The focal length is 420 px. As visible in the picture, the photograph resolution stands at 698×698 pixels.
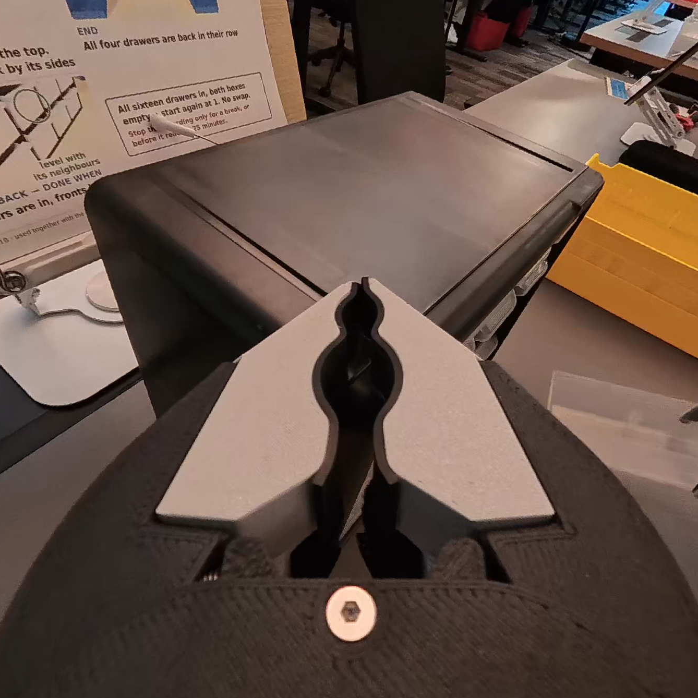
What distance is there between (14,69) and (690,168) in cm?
115.7

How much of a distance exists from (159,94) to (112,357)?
21.6 centimetres

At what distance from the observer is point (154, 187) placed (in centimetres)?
18.0

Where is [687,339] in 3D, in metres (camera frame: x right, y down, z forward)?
(0.398, -0.013, 0.478)

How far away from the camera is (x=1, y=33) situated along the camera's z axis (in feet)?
0.682

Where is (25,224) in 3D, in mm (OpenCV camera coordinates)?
(-179, -70, 237)

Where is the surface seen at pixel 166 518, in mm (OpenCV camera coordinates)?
(-28, 26, 68)

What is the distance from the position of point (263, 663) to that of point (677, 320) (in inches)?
22.74

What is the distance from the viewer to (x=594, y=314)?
20.13 inches

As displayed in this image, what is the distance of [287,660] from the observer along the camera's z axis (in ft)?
0.161

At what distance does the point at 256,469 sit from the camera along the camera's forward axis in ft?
0.244

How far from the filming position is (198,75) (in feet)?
0.941

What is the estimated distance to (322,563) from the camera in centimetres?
27.3

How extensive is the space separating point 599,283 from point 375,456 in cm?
53.3

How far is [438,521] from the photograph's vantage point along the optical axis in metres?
0.068

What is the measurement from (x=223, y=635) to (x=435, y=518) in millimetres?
34

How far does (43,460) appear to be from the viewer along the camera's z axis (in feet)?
1.029

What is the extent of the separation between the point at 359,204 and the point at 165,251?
8.9 cm
